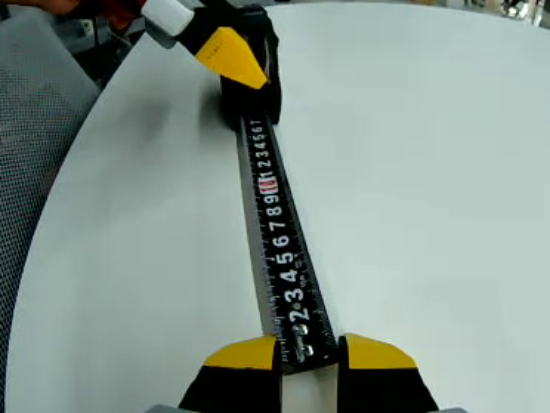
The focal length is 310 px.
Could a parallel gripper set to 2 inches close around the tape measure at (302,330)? yes
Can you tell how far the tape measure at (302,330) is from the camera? approx. 11.1 centimeters
